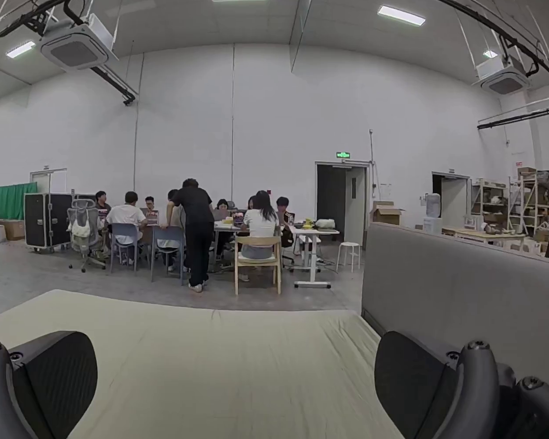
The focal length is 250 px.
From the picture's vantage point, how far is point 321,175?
682.2cm

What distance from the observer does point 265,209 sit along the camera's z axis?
301.4cm

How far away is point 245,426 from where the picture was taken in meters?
0.536

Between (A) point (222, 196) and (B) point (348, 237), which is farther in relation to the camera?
(B) point (348, 237)

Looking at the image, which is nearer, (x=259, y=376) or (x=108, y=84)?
(x=259, y=376)

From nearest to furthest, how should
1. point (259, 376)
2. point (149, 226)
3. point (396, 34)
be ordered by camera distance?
point (259, 376)
point (149, 226)
point (396, 34)

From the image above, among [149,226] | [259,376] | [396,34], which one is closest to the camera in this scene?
[259,376]

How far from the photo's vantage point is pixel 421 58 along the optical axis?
19.091 feet

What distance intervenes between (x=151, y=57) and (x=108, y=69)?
2.011 m

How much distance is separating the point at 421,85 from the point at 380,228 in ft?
25.379

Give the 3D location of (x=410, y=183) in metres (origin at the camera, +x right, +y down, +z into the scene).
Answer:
(3.840, -0.970, 6.436)

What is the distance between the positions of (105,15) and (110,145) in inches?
134.77

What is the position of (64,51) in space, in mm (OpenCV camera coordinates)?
(-2800, -2387, 2083)

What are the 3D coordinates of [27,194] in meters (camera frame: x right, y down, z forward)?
(-5.033, -0.514, 3.419)

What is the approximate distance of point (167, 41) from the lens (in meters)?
5.130

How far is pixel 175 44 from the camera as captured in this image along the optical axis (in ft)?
17.416

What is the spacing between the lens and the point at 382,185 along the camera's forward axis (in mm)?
6333

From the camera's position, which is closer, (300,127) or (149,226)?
(149,226)

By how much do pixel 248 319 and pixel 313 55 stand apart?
22.853 feet

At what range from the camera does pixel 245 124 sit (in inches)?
230.91

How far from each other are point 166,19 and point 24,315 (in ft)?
20.775

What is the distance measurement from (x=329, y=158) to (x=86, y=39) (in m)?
5.640

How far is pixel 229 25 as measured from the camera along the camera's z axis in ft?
15.937
